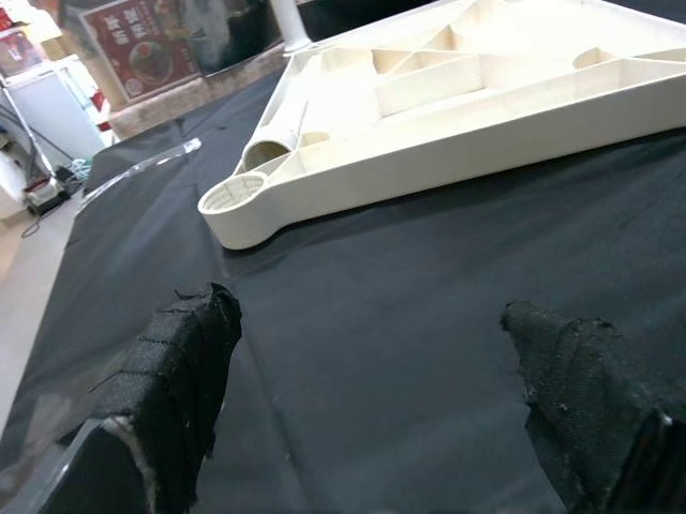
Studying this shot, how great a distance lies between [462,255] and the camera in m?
0.236

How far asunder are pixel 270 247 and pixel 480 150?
15.2 centimetres

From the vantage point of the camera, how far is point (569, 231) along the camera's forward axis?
22.3 centimetres

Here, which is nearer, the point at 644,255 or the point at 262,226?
the point at 644,255

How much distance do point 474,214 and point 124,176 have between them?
46.0cm

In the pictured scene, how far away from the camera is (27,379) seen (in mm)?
274

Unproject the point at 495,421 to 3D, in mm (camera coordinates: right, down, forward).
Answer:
(54, 60, 161)

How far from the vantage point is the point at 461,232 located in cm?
25.1

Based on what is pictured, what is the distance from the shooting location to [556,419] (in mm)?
81

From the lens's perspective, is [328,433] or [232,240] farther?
[232,240]

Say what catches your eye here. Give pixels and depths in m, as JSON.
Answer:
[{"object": "loose leg", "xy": [281, 140], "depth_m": 0.344}]

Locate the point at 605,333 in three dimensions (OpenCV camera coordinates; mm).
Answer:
(44, 13, 75)

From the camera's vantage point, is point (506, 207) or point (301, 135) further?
point (301, 135)

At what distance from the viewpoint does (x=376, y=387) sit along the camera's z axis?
189 mm

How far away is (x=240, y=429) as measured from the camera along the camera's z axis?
19.4cm

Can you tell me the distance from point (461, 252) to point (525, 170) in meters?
0.084

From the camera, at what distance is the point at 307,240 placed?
29.8cm

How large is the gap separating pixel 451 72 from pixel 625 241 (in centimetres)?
24.6
